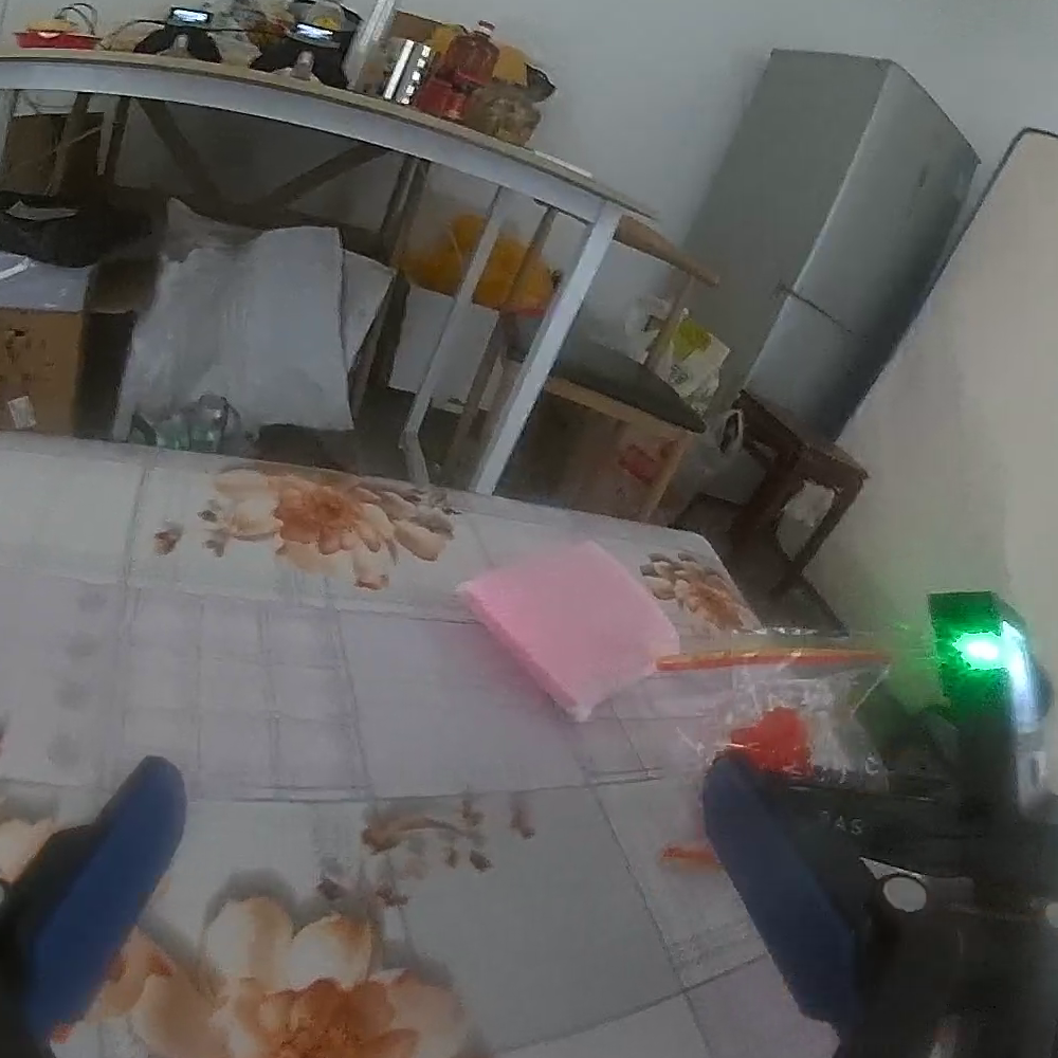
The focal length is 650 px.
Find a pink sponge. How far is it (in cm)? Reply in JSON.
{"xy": [575, 614], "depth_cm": 31.2}
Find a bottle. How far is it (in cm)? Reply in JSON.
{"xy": [469, 65], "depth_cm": 95.0}
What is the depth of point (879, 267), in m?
1.53
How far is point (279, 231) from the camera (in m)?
1.17
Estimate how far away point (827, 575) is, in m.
1.77
